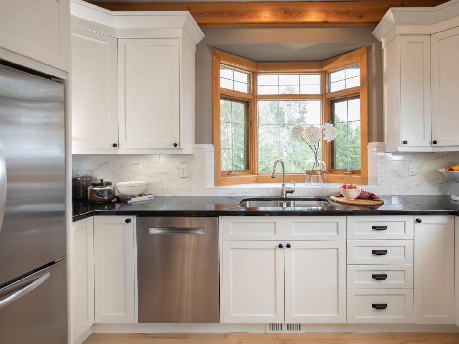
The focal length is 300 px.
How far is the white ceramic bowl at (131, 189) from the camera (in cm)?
252.1
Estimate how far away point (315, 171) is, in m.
2.92
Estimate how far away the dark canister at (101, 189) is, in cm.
244.7
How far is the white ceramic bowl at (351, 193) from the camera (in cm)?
238.9
